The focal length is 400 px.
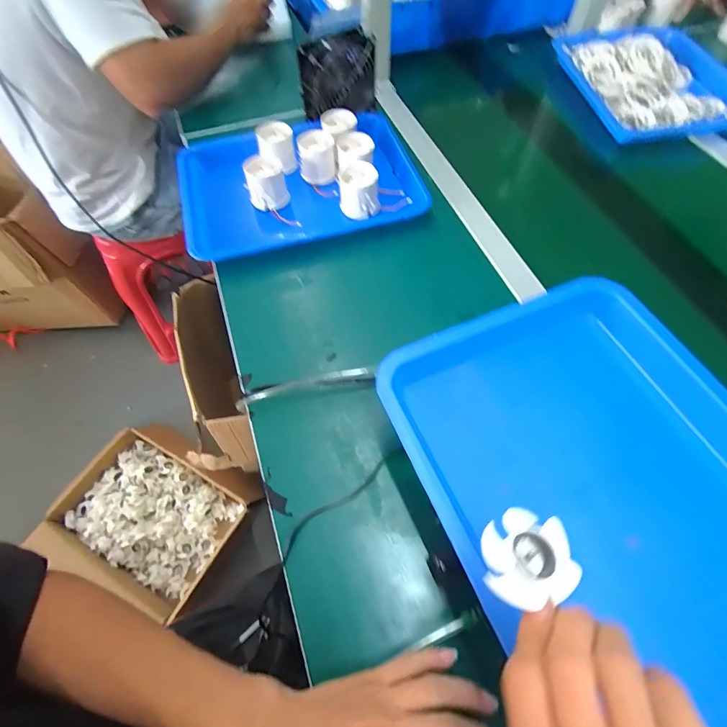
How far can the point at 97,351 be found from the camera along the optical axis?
4.578ft

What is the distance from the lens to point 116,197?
2.756ft

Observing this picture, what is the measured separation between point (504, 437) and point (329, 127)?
1.620ft

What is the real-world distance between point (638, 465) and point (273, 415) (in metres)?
0.362

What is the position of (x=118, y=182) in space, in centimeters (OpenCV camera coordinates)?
(-49.5, -36.6, 81.3)

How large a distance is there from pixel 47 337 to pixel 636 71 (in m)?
1.740

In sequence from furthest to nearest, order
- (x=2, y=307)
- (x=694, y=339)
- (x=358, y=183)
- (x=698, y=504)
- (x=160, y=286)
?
1. (x=160, y=286)
2. (x=2, y=307)
3. (x=694, y=339)
4. (x=358, y=183)
5. (x=698, y=504)

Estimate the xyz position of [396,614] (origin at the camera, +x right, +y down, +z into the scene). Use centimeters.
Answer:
(2.8, 21.4, 34.4)

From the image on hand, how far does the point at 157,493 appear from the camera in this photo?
103.2 cm

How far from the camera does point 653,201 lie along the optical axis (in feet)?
3.344

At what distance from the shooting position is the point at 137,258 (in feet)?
3.283

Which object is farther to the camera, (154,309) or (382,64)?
(154,309)

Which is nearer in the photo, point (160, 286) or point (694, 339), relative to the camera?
point (694, 339)

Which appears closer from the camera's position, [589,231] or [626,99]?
[626,99]

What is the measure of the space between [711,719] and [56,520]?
123.7 cm

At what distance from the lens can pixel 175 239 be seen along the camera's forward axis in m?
0.986

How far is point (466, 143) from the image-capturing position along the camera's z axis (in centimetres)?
125.3

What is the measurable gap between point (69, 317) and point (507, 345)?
1407 millimetres

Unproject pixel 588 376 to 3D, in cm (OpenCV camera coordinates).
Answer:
(21.9, 1.2, 39.2)

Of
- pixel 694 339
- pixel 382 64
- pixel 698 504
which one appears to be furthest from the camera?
pixel 694 339

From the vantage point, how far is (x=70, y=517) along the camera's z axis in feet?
3.263

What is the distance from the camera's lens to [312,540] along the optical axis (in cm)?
36.9

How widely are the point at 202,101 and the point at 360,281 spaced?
0.496 metres
